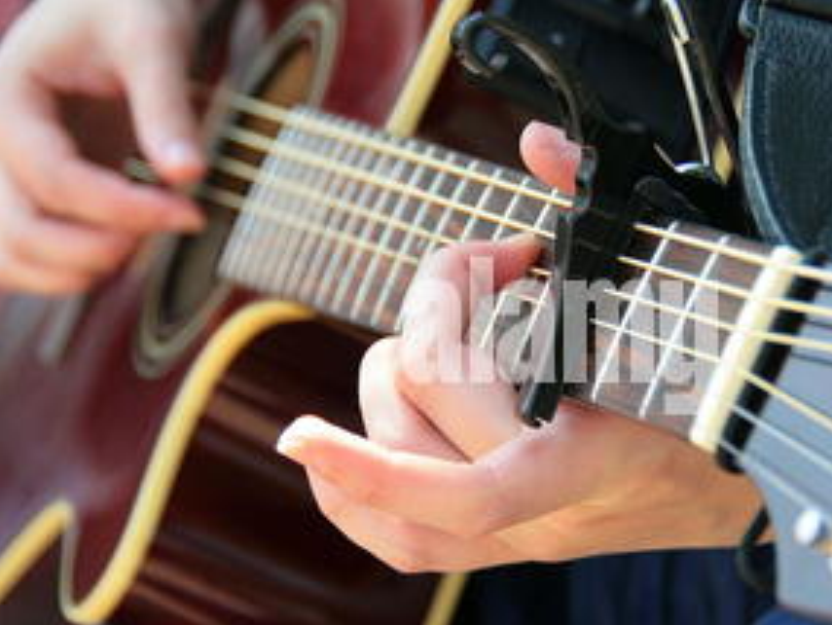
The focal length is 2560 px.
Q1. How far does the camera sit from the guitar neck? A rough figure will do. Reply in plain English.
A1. Roughly 63 cm from the viewpoint.

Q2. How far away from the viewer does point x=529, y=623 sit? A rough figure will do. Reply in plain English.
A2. About 78 cm from the camera.

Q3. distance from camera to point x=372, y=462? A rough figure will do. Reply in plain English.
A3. Estimated at 55 cm.

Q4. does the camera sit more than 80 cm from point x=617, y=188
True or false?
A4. False.

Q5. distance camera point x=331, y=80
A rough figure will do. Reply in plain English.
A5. I'd estimate 78 cm.

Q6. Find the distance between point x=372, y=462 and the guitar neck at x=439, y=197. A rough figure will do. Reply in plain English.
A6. It's about 10 cm.

